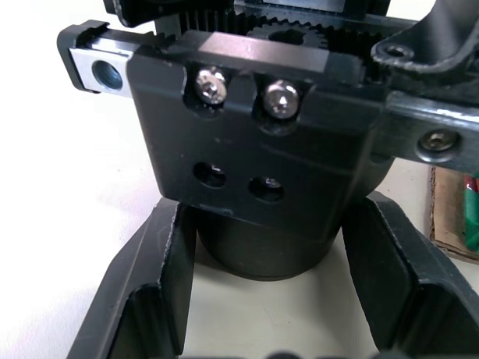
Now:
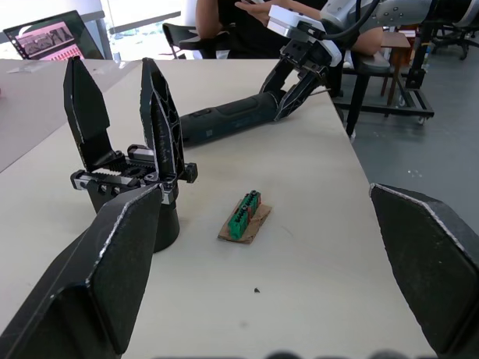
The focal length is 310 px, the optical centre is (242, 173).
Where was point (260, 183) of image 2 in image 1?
hidden
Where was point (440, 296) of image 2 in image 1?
on the gripper
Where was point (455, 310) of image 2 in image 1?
on the gripper
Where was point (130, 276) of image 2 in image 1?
on the gripper
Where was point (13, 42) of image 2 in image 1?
out of view
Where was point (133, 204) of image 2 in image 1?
on the gripper
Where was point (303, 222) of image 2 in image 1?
out of view
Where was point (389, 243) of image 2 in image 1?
on the gripper
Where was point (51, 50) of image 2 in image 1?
out of view
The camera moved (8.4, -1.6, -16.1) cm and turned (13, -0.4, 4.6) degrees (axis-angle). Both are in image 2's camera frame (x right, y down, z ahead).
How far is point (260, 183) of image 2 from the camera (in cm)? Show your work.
In image 1: hidden, so can't triangulate
Estimated depth: about 32.4 cm
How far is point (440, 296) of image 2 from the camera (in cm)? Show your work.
In image 1: it moves with the camera, so can't triangulate
Estimated depth: about 6.9 cm
